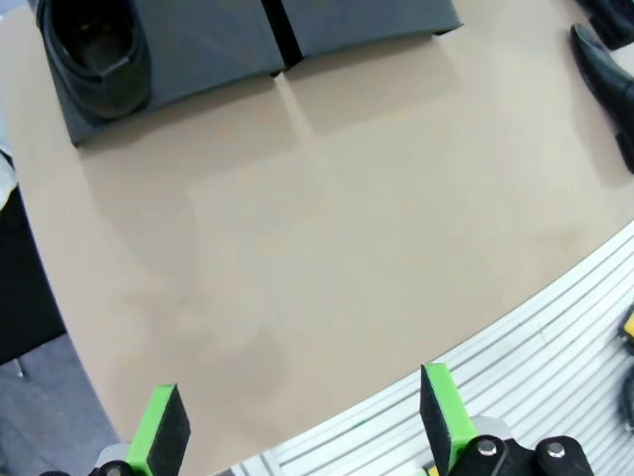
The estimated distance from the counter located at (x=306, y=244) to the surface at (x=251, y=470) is 32.7 cm.
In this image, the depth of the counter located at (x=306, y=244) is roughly 43.9 cm.
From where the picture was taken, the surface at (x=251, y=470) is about 52.0 cm away.
